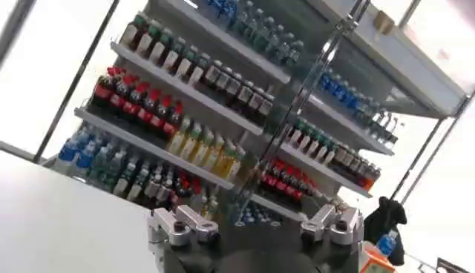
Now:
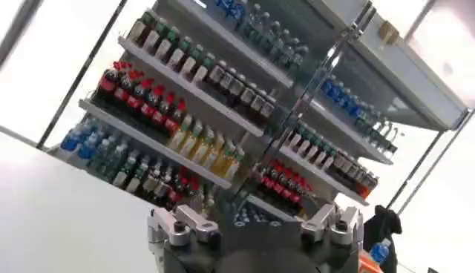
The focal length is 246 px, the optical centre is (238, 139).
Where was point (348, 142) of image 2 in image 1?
[348, 135]
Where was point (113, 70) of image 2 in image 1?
[107, 76]
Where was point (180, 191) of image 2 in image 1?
[182, 195]
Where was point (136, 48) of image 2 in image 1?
[129, 53]
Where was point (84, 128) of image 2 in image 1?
[81, 137]
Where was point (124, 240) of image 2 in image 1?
[128, 253]
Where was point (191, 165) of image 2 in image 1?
[192, 168]
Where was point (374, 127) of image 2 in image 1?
[374, 118]
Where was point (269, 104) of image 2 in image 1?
[267, 101]
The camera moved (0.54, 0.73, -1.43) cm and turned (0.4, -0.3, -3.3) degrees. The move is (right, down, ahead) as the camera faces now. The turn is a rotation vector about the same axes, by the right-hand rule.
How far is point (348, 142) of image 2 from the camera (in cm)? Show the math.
Same point in image 1: (348, 135)
Lens distortion: small
Corrected for the turn = (348, 135) rotated by (-0.4, 0.3, 3.3) degrees = (350, 143)
Parallax in x = 350 − 348 = 2 px, too small to triangulate
Depth by eye ≈ 182.5 cm
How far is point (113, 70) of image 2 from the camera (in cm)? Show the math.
Same point in image 1: (107, 76)
Lens distortion: small
Corrected for the turn = (107, 76) rotated by (-0.4, 0.3, 3.3) degrees = (113, 71)
Parallax in y = 71 − 70 = 1 px, too small to triangulate
Depth by eye ≈ 122.2 cm
